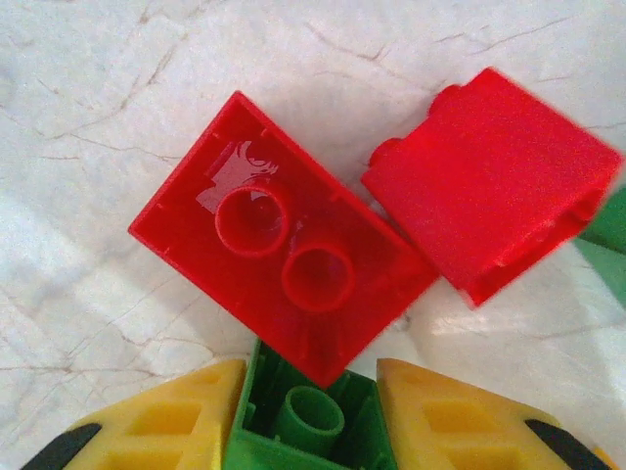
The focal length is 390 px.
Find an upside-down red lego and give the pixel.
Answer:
(285, 265)

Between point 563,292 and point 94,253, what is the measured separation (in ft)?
0.38

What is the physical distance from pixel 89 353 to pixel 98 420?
43mm

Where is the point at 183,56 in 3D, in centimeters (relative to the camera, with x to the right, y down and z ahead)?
(-2.7, -3.9, 8.2)

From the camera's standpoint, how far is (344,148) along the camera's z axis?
0.282ft

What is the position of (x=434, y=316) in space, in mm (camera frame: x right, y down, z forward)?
(32, 20, 95)

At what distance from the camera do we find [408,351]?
97 mm

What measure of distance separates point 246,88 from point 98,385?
3.39 inches

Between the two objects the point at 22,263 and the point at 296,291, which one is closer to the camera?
the point at 296,291

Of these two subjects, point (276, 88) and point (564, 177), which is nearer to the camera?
point (564, 177)

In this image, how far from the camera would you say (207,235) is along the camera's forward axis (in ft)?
0.26

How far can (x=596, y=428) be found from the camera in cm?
10.2

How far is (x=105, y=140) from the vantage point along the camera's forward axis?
87 mm

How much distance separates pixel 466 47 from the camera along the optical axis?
80 mm

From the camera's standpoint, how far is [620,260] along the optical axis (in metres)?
0.08

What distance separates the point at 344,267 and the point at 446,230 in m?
0.02

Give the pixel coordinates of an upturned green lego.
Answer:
[308, 422]

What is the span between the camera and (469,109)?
0.07 meters
